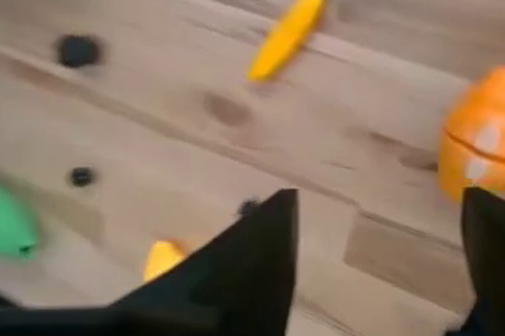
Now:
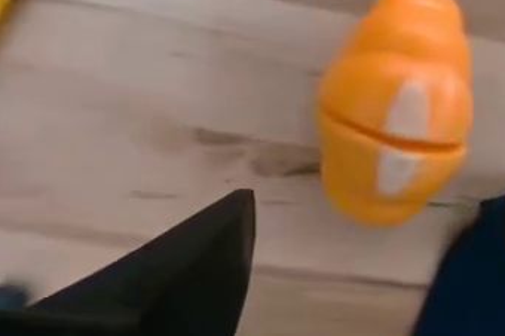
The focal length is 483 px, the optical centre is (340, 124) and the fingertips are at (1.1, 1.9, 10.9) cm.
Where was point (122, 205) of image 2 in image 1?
[321, 168]
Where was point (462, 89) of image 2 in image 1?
out of view
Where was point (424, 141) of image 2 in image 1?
[493, 155]
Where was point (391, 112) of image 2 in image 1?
[479, 137]
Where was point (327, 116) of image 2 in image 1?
[446, 135]
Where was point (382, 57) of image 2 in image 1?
[481, 107]
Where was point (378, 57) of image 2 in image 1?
[478, 107]
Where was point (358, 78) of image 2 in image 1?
[465, 116]
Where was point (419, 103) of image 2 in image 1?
[495, 134]
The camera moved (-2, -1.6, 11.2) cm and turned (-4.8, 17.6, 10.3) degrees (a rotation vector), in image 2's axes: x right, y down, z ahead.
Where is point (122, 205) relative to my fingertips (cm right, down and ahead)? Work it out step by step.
Same point in image 1: (321, 168)
Lens distortion: small
Corrected for the turn = (321, 168) rotated by (4.8, -17.6, -10.3) degrees = (172, 145)
Parallax in y = 145 - 205 = -60 px
Pixels from centre = 145 - 124 = 21 px
Depth = (focal length * move down - pixels from centre * move ahead) / parallax = (483 * (-1.6) - 21 * 11.2) / (-60) = (-772.8 - 235.2) / (-60) = -1008 / (-60) = 16.8 cm
Right of the camera = (x - centre x) * depth / focal length = (122 - 340) * 16.8 / 483 = -7.6 cm
Down from the camera = (y - centre y) * depth / focal length = (205 - 124) * 16.8 / 483 = 2.8 cm
From the fingertips = (right, down, depth) - fingertips = (-7.6, 2.8, 16.8) - (1.1, 1.9, 10.9) = (-8.7, 0.9, 5.9) cm
Between the fingers? no
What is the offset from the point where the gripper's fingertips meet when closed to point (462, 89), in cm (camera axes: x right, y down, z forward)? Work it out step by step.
Same point in image 1: out of view, so can't triangulate
Depth ~ 12.5 cm
Right of the camera = (x - centre x) * depth / focal length = (462 - 340) * 12.5 / 483 = 3.2 cm
Down from the camera = (y - centre y) * depth / focal length = (89 - 124) * 12.5 / 483 = -0.9 cm
From the fingertips = (right, down, depth) - fingertips = (3.2, -0.9, 12.5) - (1.1, 1.9, 10.9) = (2.1, -2.8, 1.6) cm
Between the fingers? no
